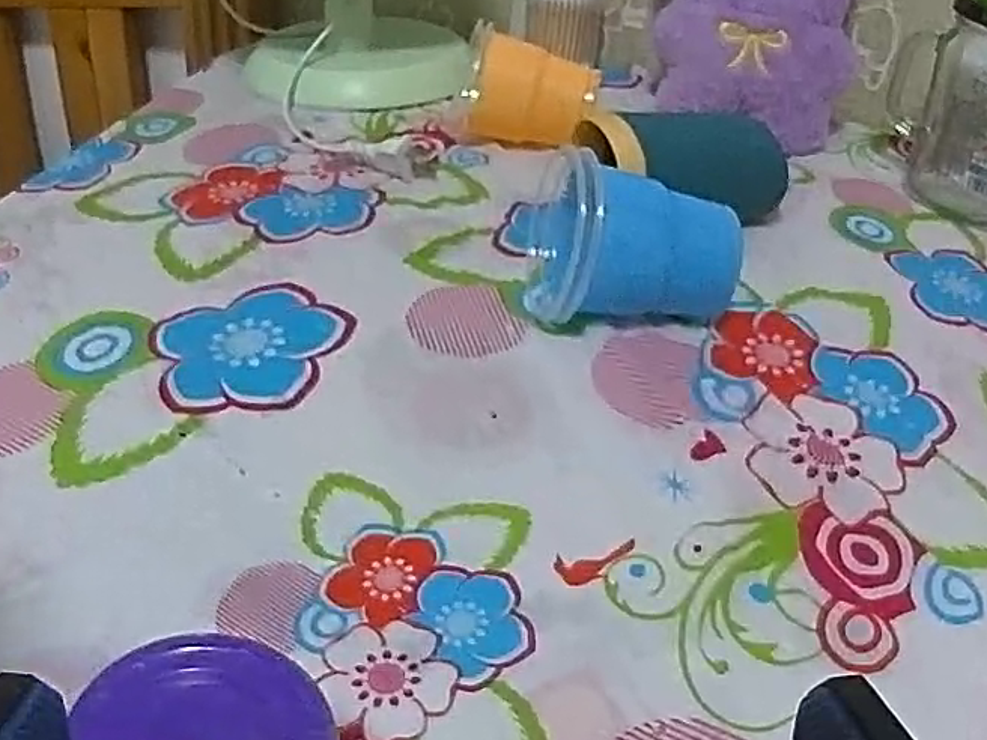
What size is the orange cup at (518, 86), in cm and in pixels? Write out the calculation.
Real size ≈ 7.4 cm
Edge pixels: (472, 81), (597, 95)
Size in pixels = √((597 − 472)² + (95 − 81)²) = 126 px
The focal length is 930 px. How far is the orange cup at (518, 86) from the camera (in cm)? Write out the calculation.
Distance = focal length × real size / size in pixels = 930 × 7.4 / 126 = 54.6 cm
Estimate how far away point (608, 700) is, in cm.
25.9
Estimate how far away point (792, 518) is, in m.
0.313
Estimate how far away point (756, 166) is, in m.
0.456
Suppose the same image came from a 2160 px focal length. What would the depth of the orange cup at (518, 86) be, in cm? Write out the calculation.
Distance = focal length × real size / size in pixels = 2160 × 7.4 / 126 = 126.9 cm
